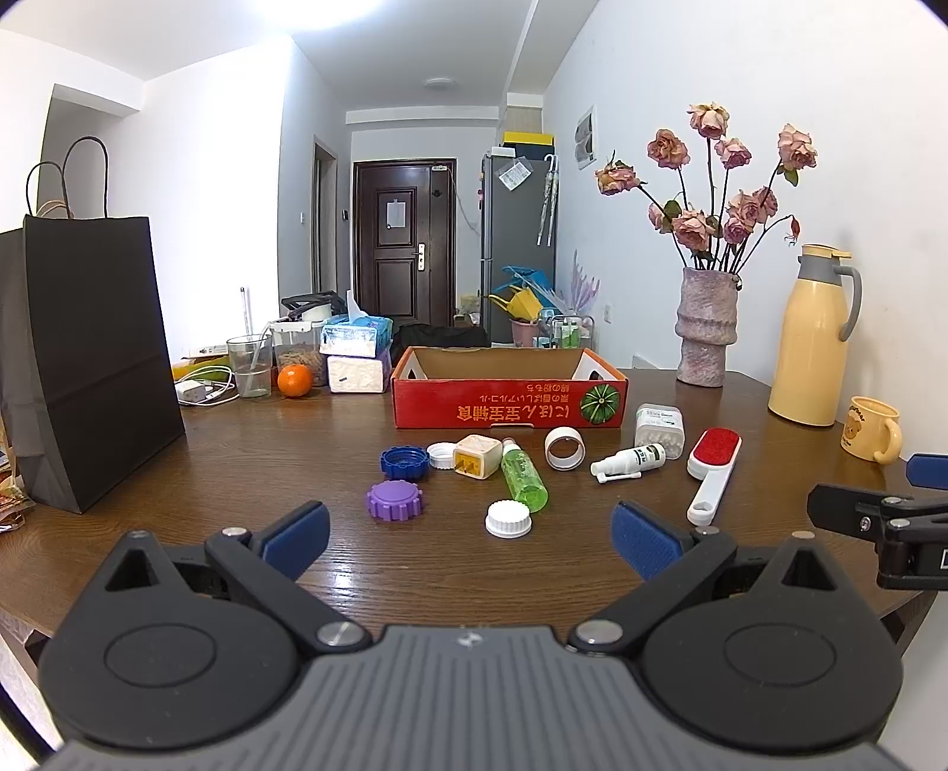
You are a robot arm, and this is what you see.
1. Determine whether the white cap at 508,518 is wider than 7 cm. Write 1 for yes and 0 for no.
0
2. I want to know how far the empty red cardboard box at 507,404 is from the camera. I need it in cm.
59.4 cm.
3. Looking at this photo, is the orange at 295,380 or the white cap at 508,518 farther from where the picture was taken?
The orange.
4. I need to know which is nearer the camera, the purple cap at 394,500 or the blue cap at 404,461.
The purple cap.
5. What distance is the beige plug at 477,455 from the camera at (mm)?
460 mm.
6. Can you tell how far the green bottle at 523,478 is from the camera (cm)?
41.4 cm.
